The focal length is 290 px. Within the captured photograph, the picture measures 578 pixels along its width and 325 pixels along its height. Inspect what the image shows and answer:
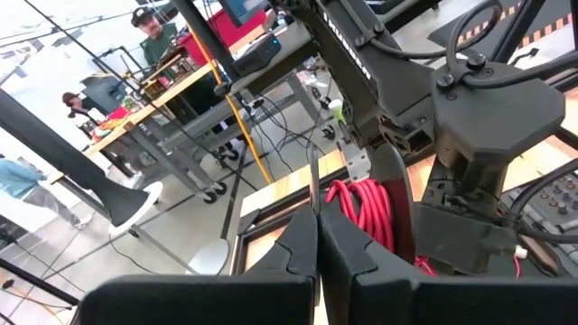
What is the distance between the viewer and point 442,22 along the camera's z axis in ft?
9.099

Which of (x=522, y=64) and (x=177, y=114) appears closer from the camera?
(x=522, y=64)

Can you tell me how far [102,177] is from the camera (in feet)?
5.169

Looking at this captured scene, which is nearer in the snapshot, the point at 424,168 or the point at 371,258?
the point at 371,258

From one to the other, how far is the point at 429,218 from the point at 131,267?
9.523 ft

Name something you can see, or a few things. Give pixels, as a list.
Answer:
- cord (372, 209)

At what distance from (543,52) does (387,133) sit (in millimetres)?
551

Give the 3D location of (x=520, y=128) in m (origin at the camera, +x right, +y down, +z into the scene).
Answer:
(0.139, -0.022, 0.175)

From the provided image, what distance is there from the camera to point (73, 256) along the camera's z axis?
343.5cm

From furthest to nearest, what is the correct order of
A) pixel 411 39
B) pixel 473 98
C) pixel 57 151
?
1. pixel 411 39
2. pixel 57 151
3. pixel 473 98

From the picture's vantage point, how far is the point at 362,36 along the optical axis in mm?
296

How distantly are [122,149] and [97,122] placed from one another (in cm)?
58.9

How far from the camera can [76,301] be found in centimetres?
232.2

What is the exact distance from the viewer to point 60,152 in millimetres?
1433

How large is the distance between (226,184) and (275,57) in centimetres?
212.1

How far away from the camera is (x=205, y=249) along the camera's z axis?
2.164m

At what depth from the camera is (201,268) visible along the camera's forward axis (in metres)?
2.010

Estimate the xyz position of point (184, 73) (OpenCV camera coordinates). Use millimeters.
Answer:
(-792, -683, 2160)
